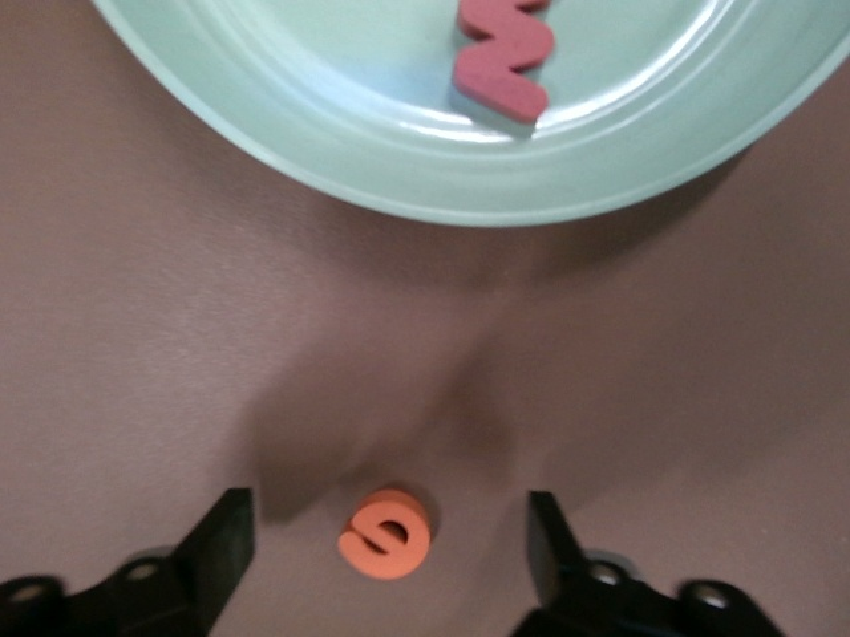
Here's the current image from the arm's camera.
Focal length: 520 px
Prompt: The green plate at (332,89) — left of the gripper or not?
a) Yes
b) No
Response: a) Yes

